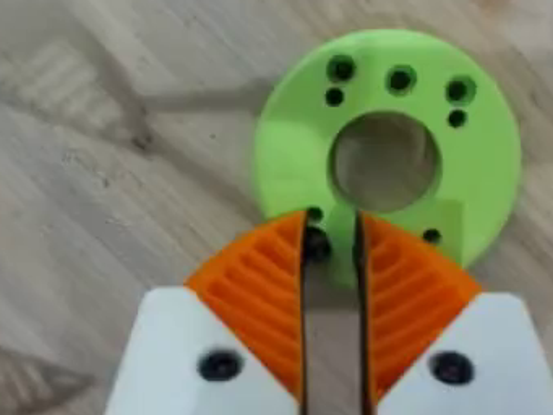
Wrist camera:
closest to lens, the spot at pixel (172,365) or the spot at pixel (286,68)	The spot at pixel (172,365).
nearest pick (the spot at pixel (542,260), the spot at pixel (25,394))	The spot at pixel (542,260).
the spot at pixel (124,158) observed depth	22.7 centimeters.
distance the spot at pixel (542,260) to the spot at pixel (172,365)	14.2 centimeters.
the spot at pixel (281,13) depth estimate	20.8 centimeters.
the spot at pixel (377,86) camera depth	18.6 centimeters.
